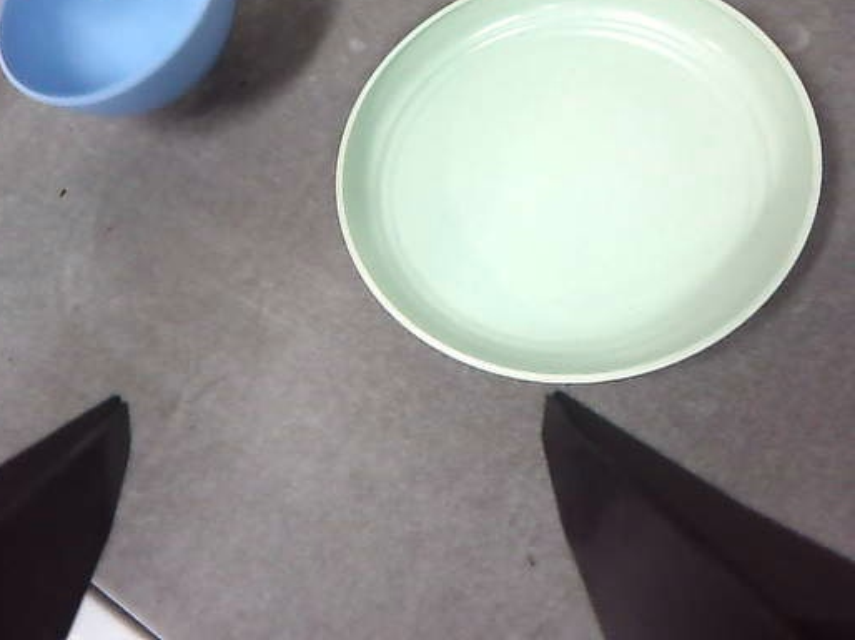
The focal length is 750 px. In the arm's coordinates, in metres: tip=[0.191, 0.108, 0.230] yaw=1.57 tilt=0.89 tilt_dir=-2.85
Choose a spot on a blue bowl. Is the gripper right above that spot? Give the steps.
Blue bowl: at (113, 32)
Where the gripper would land: (511, 540)
Offset right in the picture ~ -0.197 m
Offset up in the picture ~ 0.277 m
Picture right, in the arm's axes = (cos(yaw), sin(yaw)) = (cos(1.57), sin(1.57)) = (0.001, 1.000)
Picture up, in the arm's axes = (-sin(yaw), cos(yaw)) = (-1.000, 0.001)
Move = offset right * picture right + offset up * picture up = -0.197 * (0.001, 1.000) + 0.277 * (-1.000, 0.001) = (-0.277, -0.197) m
Goal = tip + move = (0.191, 0.108) + (-0.277, -0.197) = (-0.086, -0.089) m
Distance to move = sqrt((-0.277)**2 + (-0.197)**2) = 0.340 m
Lined up (within 0.02 m)? 0.340 >= 0.02, so no
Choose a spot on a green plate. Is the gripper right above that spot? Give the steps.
Green plate: at (579, 165)
Where the gripper would land: (511, 540)
Offset right in the picture ~ 0.048 m
Offset up in the picture ~ 0.158 m
Picture right, in the arm's axes = (cos(yaw), sin(yaw)) = (cos(1.57), sin(1.57)) = (0.001, 1.000)
Picture up, in the arm's axes = (-sin(yaw), cos(yaw)) = (-1.000, 0.001)
Move = offset right * picture right + offset up * picture up = 0.048 * (0.001, 1.000) + 0.158 * (-1.000, 0.001) = (-0.158, 0.048) m
Goal = tip + move = (0.191, 0.108) + (-0.158, 0.048) = (0.033, 0.156) m
Distance to move = sqrt((-0.158)**2 + 0.048**2) = 0.165 m
Lined up (within 0.02 m)? 0.165 >= 0.02, so no
